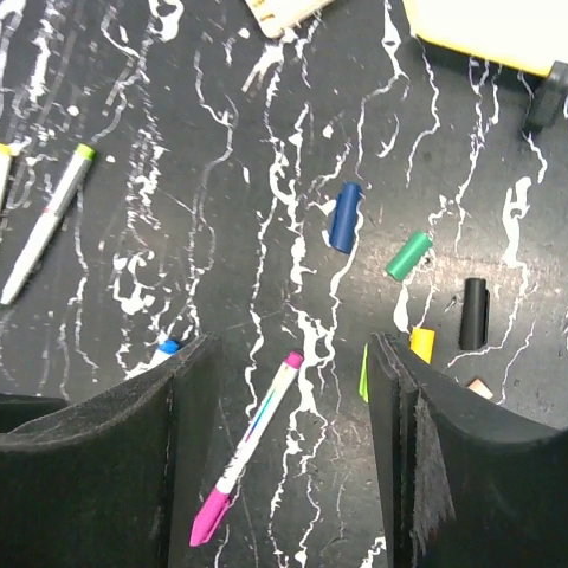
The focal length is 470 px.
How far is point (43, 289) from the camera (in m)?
0.333
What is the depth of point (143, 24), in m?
0.322
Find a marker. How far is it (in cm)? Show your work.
Pixel: (212, 514)
Edge pixels: (193, 546), (300, 353)
Apparent size = sqrt((300 - 193)^2 + (546 - 353)^2) = 221 px
Real size ≈ 14.3 cm
Depth = focal length * real size / apparent size = 470 * 14.3 / 221 = 30.4 cm
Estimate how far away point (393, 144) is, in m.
0.284
